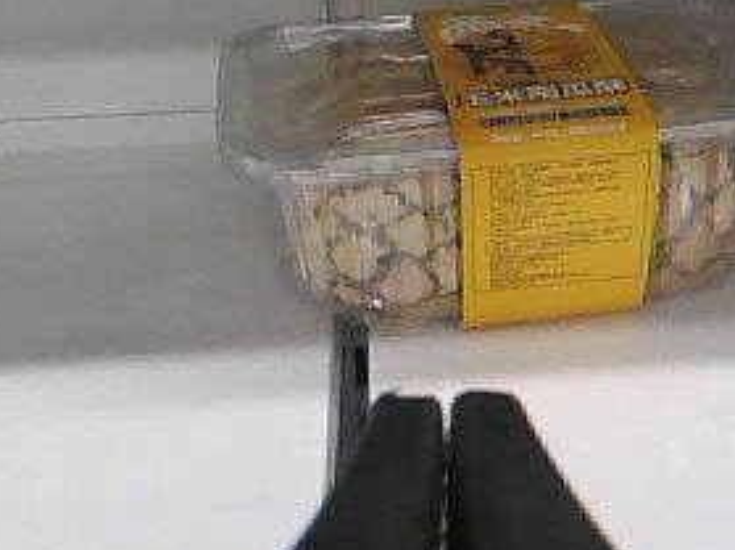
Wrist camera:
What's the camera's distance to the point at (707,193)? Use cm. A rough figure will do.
About 49 centimetres from the camera.
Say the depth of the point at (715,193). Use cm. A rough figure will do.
It's roughly 49 centimetres from the lens.
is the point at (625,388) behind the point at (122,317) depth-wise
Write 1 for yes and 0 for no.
0
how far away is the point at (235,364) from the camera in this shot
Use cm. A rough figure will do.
52 centimetres.
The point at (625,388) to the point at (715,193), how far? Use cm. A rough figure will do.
Close to 8 centimetres.
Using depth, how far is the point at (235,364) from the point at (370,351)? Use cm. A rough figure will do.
Roughly 5 centimetres.
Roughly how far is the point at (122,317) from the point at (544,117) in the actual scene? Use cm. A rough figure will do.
Roughly 20 centimetres.
